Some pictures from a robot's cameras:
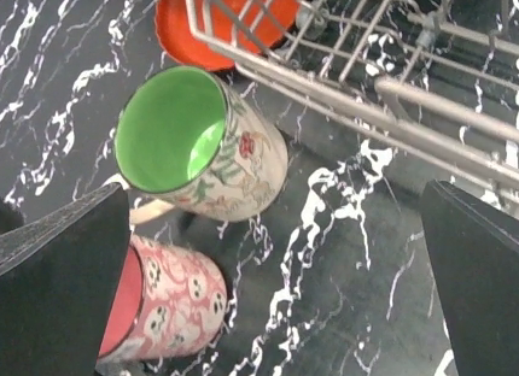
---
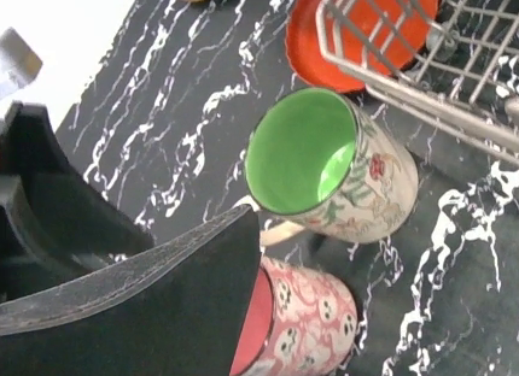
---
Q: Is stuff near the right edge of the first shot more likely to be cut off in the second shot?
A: yes
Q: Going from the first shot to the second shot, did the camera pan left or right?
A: left
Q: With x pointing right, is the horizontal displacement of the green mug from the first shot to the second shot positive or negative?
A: positive
